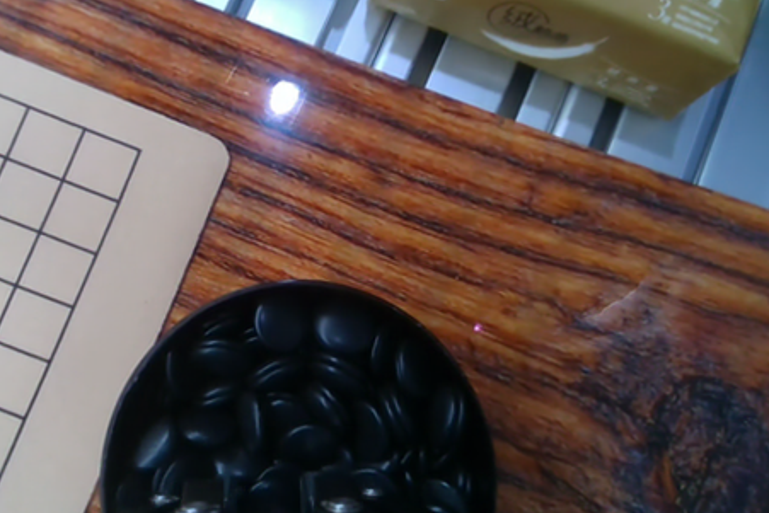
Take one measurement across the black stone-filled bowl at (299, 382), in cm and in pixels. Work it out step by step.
Physical size ≈ 11.8 cm
Edge pixels: (122, 394), (480, 409)
Size in the image = √((480 - 122)² + (409 - 394)²) = 358 px
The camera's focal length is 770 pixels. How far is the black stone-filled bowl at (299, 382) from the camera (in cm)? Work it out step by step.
Distance from the camera = focal length × physical size / size in the image = 770 × 11.8 / 358 = 25.4 cm
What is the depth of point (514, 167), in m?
0.315
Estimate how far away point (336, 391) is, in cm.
26.0
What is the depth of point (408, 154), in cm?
31.4
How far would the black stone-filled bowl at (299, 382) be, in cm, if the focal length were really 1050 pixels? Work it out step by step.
Distance from the camera = focal length × physical size / size in the image = 1050 × 11.8 / 358 = 34.6 cm
